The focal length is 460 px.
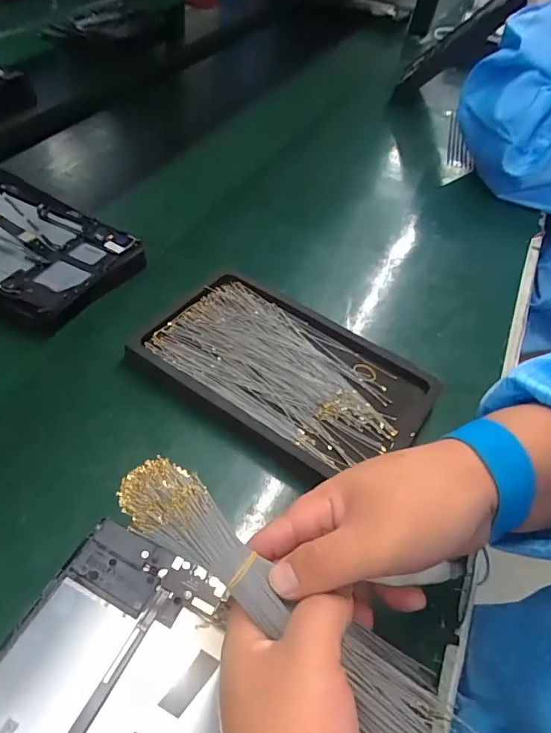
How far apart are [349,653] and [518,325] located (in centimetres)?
43.9

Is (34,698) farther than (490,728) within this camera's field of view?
No

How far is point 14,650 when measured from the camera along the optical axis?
0.224m

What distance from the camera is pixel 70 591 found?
0.813 ft

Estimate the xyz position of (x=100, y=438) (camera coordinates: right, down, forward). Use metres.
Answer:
(-0.135, 0.056, 0.335)

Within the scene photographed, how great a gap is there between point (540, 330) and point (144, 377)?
758 millimetres

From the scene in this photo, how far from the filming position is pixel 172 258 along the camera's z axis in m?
0.554

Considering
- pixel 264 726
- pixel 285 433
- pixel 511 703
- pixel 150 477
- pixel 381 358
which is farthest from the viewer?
pixel 381 358

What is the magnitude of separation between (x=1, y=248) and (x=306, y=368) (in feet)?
1.110

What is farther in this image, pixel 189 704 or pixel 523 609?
pixel 523 609

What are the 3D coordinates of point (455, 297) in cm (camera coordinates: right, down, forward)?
(20.2, -7.4, 56.7)

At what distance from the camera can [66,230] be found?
499 mm

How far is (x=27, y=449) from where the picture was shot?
323 mm

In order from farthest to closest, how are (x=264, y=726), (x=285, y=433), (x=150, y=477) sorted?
1. (x=285, y=433)
2. (x=150, y=477)
3. (x=264, y=726)

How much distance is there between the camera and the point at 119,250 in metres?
0.486

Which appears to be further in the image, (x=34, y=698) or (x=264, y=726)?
(x=34, y=698)

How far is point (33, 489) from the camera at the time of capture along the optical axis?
0.306 meters

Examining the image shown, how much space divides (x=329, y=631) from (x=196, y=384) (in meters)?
0.238

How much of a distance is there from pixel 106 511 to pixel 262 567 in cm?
15.5

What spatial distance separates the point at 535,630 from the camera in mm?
227

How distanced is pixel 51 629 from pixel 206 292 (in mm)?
322

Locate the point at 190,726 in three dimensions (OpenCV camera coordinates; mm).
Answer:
(-44, 188, 214)

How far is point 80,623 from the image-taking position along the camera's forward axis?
9.34 inches
